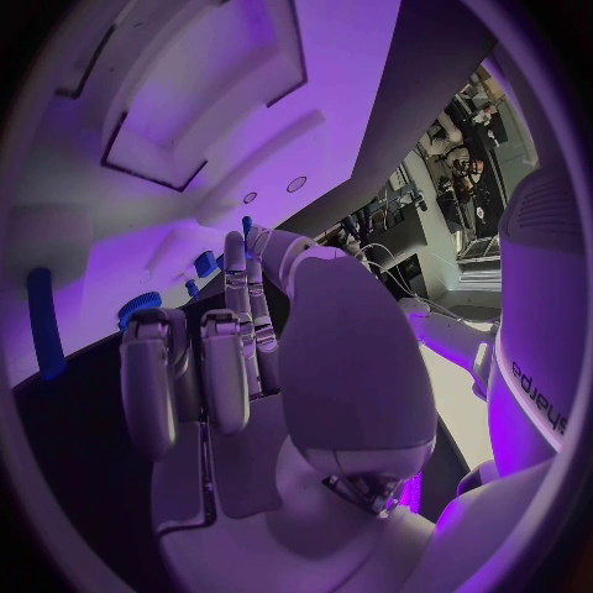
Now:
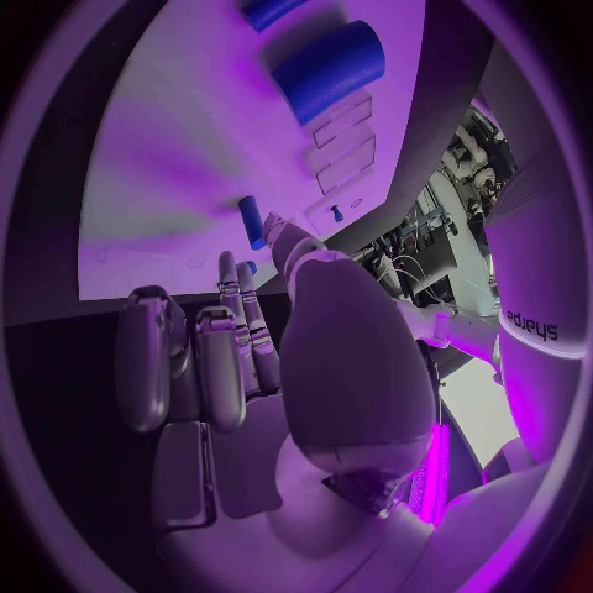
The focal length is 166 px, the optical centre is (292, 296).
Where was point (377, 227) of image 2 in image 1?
[341, 209]
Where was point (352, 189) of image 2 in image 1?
[281, 161]
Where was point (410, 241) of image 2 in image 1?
[379, 217]
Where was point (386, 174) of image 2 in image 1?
[351, 134]
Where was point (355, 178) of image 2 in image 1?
[282, 138]
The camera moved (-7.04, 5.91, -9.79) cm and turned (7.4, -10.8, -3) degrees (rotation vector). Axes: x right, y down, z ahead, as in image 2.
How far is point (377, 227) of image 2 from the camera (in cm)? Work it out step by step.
Match in image 1: (341, 209)
Lens distortion: too large to triangulate
Estimated depth ≈ 51.4 cm
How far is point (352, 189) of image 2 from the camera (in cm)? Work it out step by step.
Match in image 1: (281, 161)
Lens distortion: too large to triangulate
Estimated depth ≈ 21.1 cm
